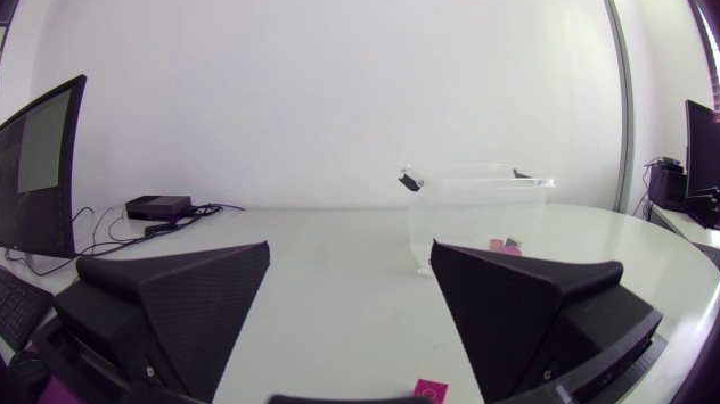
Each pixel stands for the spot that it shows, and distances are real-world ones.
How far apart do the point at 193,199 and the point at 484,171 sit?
925mm

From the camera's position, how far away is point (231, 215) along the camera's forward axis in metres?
0.73

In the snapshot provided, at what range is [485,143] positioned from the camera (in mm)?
792

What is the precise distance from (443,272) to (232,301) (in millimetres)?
85

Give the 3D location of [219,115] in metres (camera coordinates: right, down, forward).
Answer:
(-0.454, -0.274, 0.712)

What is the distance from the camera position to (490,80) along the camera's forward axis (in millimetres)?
728

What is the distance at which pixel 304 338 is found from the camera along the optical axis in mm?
296

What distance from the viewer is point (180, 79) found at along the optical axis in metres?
0.66

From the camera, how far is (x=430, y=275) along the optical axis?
0.44 m

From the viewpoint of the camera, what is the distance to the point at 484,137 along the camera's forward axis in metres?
0.79

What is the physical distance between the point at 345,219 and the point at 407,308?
16.17 inches

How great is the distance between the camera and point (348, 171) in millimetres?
792

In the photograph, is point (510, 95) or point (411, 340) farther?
point (510, 95)

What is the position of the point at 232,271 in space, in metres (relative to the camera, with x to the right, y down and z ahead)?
(-0.045, 0.025, 0.082)

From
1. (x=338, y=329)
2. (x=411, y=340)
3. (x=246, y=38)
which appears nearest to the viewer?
(x=411, y=340)

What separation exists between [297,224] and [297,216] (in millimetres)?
61

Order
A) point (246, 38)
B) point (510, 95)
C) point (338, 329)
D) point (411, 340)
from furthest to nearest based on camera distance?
point (510, 95) → point (246, 38) → point (338, 329) → point (411, 340)

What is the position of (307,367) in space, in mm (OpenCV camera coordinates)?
(-58, 191, 249)

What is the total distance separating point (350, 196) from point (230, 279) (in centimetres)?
73.7

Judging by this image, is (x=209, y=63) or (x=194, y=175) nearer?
(x=209, y=63)

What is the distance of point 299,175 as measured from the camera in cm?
78.7

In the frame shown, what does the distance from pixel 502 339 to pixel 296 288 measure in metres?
0.39

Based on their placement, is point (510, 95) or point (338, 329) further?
point (510, 95)
